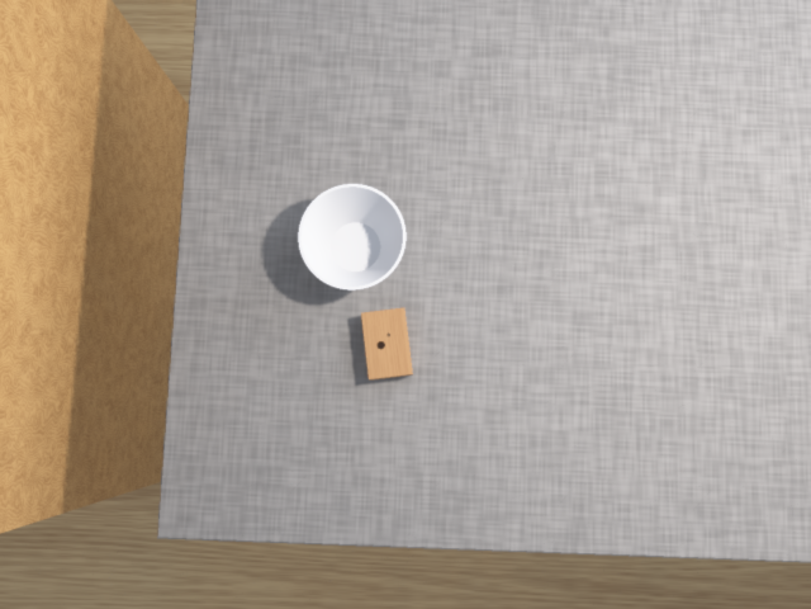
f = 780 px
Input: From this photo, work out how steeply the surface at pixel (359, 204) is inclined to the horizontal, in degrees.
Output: 65
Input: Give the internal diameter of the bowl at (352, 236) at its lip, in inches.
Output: 5.0
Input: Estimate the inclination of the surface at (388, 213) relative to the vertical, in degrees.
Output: 25
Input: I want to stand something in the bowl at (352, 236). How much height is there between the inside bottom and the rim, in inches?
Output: 2.6
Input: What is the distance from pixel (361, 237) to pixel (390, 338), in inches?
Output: 5.7
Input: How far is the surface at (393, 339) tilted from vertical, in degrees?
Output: 87
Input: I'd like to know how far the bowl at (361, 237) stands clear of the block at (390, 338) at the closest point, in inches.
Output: 1.6
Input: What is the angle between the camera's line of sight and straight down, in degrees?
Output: 7
